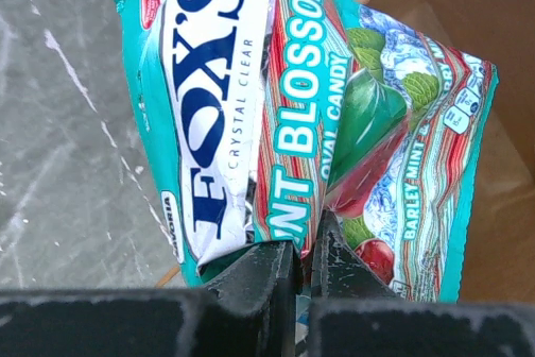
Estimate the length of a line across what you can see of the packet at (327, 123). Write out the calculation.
Physical size: about 13.3 cm
Edge pixels: (129, 87), (478, 151)
Size in pixels = sqrt((478 - 129)^2 + (151 - 87)^2) = 355 px
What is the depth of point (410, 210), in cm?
16.0
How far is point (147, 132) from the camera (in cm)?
12.2
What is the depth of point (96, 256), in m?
0.418
